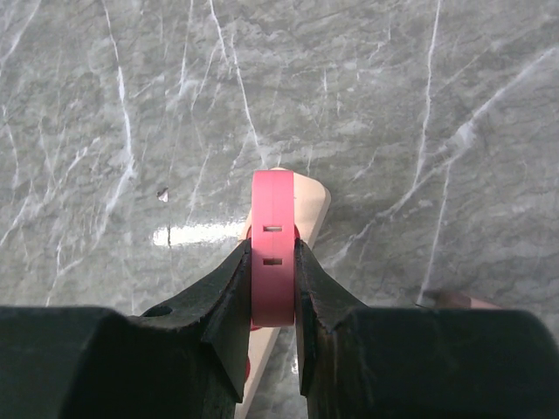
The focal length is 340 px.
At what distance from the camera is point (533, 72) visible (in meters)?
0.230

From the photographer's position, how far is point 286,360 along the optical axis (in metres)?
0.249

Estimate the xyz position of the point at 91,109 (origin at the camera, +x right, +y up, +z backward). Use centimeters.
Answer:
(-17.5, 8.8, -30.7)

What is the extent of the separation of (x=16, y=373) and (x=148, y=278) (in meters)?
0.267

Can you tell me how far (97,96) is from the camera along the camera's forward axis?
0.307m

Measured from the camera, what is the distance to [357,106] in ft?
0.835

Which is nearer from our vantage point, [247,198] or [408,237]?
[408,237]

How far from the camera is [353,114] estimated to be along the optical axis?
0.835 feet

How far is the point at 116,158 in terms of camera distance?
0.297m

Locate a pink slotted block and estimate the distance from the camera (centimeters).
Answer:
(272,209), 13.2 centimeters

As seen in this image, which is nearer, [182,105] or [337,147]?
[337,147]

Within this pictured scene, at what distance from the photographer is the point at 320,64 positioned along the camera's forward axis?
0.865 feet

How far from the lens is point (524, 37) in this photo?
23.3 cm

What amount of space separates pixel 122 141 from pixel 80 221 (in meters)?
0.079

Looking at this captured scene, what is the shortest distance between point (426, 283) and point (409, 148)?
9.4cm

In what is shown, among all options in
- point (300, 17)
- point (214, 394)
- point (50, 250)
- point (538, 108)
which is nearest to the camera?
point (214, 394)

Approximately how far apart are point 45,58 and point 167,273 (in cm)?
24.1

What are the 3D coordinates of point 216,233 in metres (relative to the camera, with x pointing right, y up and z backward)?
(-0.055, -0.020, -0.270)
